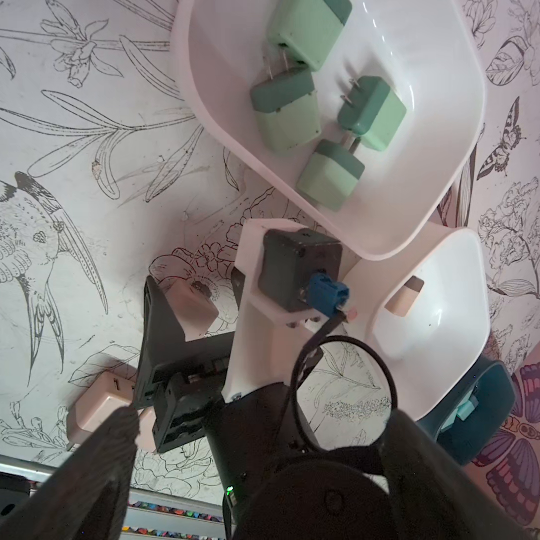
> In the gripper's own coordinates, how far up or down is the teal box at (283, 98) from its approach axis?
6.6 centimetres up in the wrist view.
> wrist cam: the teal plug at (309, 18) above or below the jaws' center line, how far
Looks like 11.1 centimetres up.
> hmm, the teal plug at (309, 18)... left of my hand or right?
The teal plug at (309, 18)? right.
